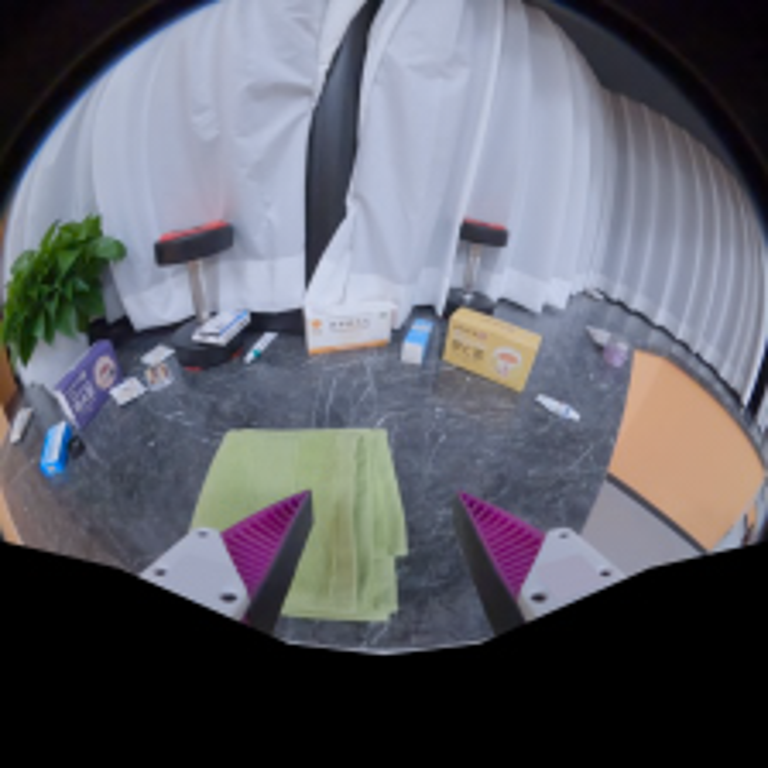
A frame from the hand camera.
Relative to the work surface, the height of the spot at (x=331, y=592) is 2.7 cm.
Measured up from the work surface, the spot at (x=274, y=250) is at 19.3 cm.
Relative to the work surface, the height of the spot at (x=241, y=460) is 3.3 cm.
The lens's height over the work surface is 30.8 cm.
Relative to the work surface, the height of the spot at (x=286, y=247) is 19.8 cm.
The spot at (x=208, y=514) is 3.0 cm above the work surface.
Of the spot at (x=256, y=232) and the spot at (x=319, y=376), the spot at (x=319, y=376) is lower.
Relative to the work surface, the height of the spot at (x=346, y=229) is 22.8 cm.
